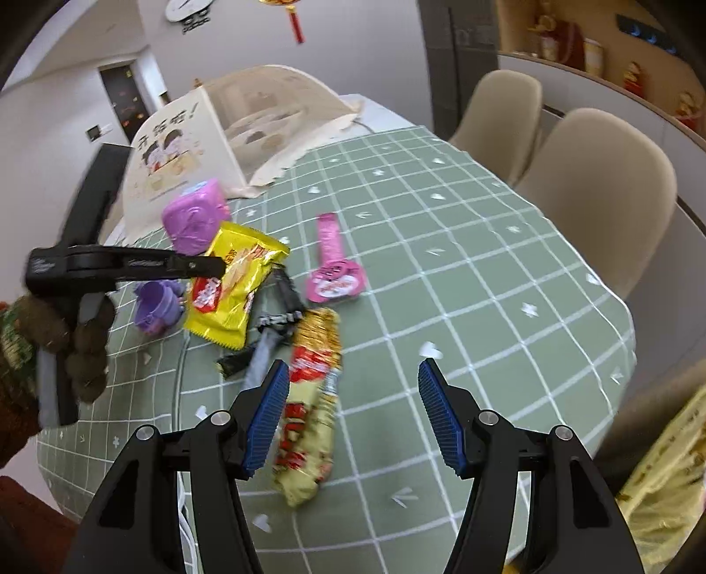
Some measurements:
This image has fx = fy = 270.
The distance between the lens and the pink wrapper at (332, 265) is 24.7 centimeters.
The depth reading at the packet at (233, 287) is 22.5 centimeters.
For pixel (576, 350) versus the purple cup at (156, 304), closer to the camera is pixel (576, 350).
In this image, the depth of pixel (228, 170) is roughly 40.2 centimeters.
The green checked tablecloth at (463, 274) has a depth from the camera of 23.6 centimeters.
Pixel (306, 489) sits 13.0 centimeters from the camera.
